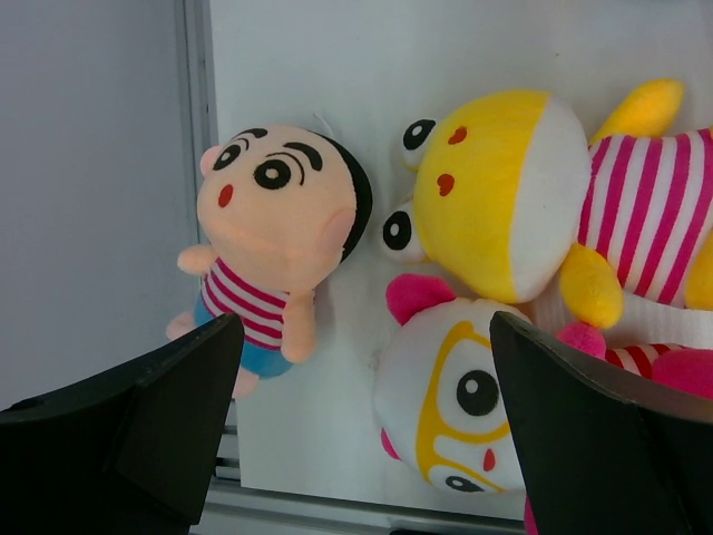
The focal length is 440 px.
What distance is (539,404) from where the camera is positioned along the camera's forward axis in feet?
0.349

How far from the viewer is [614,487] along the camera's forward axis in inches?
2.92

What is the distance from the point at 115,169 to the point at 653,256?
1.267ft

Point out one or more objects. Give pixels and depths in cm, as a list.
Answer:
- peach doll [279, 240]: 25.0 cm
- yellow animal [524, 201]: 20.5 cm
- pink white-faced toy [468, 390]: 21.0 cm

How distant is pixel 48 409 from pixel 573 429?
0.096m

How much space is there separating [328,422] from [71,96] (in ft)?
1.053

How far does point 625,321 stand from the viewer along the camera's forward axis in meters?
0.261

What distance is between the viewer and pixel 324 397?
336 mm

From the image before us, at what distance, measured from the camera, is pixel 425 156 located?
0.795 ft

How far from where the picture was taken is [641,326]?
0.847 ft

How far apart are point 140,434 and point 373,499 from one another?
0.282 meters

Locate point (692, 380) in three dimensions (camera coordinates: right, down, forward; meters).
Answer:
(0.144, 0.049, 0.188)

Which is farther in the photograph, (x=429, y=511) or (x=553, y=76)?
(x=429, y=511)

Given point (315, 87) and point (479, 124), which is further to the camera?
point (315, 87)

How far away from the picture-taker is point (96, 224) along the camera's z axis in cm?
34.3

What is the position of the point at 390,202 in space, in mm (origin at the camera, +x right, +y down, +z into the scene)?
(20, -48, 315)

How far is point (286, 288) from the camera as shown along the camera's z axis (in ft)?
0.918
